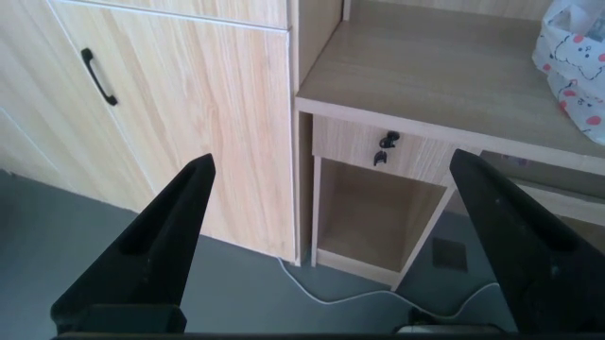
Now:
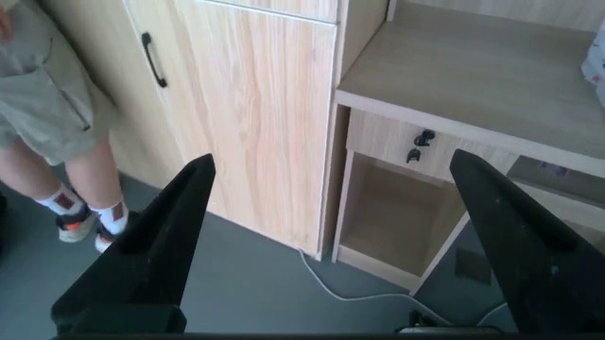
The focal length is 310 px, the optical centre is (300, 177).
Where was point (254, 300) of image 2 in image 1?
[235, 315]
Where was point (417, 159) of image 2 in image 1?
[384, 161]
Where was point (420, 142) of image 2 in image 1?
[385, 144]
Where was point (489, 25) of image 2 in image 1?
[443, 19]
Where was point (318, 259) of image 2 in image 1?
[297, 264]
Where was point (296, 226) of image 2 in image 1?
[271, 234]
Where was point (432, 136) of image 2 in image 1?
[397, 137]
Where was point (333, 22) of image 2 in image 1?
[284, 28]
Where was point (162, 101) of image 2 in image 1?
[114, 119]
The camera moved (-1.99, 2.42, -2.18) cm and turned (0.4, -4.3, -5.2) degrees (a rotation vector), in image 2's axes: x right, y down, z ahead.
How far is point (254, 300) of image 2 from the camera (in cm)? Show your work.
Match in image 1: (235, 315)
Lens distortion: small
Without the rotation = (235, 315) rotated by (-0.4, 4.3, 5.2) degrees = (247, 310)
Parallax in y = 310 − 300 = 10 px
Pixels from centre = 310 − 177 = 133 px
Depth = (focal length × move down − pixels from centre × move ahead) / parallax = (310 × 2.42 − 133 × (-2.18)) / 10 = (750.2 − (-289.94)) / 10 = 1040.14 / 10 = 104.0 cm
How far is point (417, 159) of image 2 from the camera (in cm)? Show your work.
Match in image 1: (384, 161)
Lens distortion: small
Without the rotation = (384, 161) rotated by (-0.4, 4.3, 5.2) degrees = (411, 172)
Parallax in y = 172 − 159 = 13 px
Pixels from centre = 172 − 177 = -5 px
Depth = (focal length × move down − pixels from centre × move ahead) / parallax = (310 × 2.42 − (-5) × (-2.18)) / 13 = (750.2 − 10.9) / 13 = 739.3 / 13 = 56.9 cm
